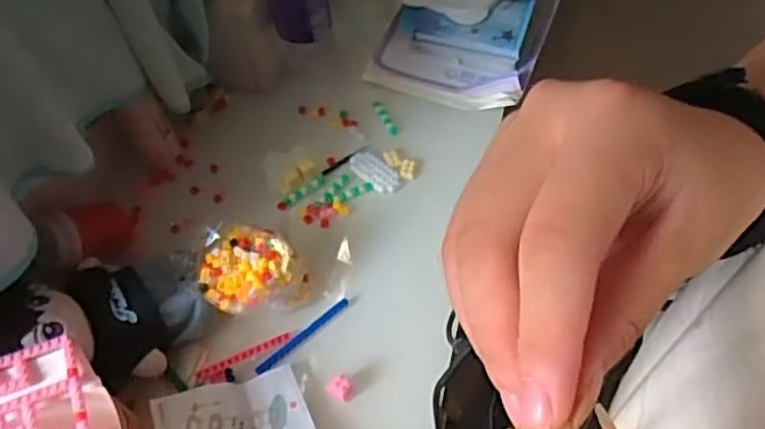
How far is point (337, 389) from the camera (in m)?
0.57
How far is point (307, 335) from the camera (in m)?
0.61
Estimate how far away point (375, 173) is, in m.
0.71
